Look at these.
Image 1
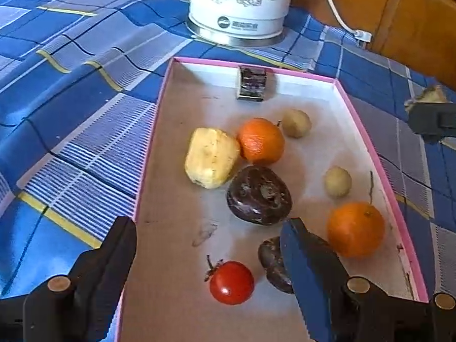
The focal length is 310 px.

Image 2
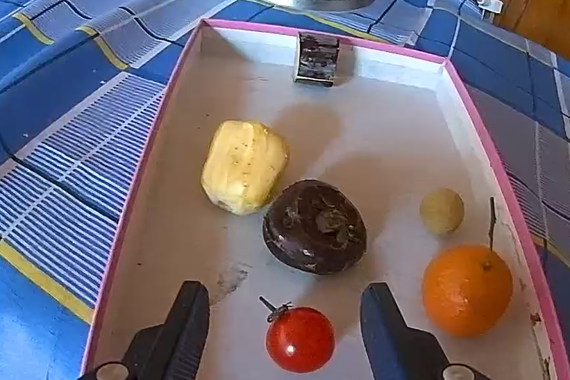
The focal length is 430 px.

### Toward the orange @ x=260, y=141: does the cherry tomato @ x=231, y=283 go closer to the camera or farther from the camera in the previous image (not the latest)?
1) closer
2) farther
2

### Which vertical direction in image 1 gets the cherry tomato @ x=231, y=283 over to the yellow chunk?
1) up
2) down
1

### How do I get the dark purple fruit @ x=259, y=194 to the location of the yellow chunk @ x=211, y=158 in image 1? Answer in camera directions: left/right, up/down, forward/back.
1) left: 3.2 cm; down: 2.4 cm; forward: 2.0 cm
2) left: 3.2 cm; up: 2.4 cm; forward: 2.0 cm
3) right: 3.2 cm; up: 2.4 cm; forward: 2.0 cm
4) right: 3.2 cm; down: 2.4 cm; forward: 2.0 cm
2

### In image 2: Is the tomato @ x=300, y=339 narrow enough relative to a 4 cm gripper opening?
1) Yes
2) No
1

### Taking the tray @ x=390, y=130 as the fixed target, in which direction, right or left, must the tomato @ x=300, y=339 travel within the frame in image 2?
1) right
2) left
1

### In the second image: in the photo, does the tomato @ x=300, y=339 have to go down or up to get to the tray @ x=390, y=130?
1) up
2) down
1

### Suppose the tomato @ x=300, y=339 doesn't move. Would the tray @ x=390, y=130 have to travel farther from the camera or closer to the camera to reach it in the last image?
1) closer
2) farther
1

